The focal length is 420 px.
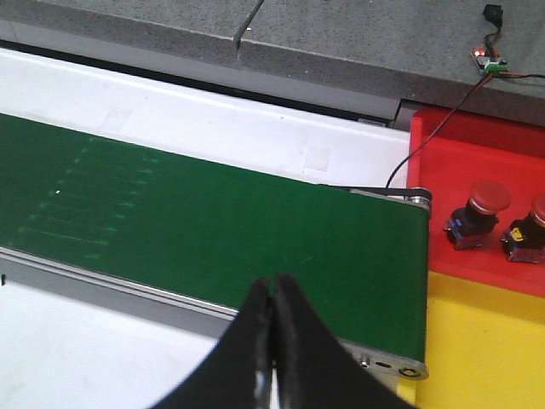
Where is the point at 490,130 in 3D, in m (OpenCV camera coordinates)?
(0.271, -0.082, 0.531)

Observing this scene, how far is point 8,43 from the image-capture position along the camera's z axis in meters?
0.66

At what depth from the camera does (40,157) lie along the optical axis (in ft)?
1.40

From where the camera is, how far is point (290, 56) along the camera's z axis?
525 millimetres

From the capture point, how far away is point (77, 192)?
0.40 m

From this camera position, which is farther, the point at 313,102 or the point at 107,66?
the point at 107,66

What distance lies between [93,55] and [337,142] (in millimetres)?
386

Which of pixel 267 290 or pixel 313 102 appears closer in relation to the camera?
pixel 267 290

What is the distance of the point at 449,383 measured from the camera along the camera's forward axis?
36.2cm

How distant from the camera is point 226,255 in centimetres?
36.1

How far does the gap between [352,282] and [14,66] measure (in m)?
0.59

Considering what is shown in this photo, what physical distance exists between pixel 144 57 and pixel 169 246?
1.153 feet

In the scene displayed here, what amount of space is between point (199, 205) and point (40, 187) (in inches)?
6.06

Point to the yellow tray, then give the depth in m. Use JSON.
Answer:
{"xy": [485, 359], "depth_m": 0.376}

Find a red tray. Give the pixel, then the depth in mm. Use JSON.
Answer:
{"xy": [477, 163], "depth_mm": 533}

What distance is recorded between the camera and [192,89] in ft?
2.00

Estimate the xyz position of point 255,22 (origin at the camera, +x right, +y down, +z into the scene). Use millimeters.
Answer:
(-27, -229, 555)

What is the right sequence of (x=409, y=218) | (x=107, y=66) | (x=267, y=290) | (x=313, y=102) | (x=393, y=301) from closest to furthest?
1. (x=267, y=290)
2. (x=393, y=301)
3. (x=409, y=218)
4. (x=313, y=102)
5. (x=107, y=66)

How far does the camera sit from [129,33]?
0.57m
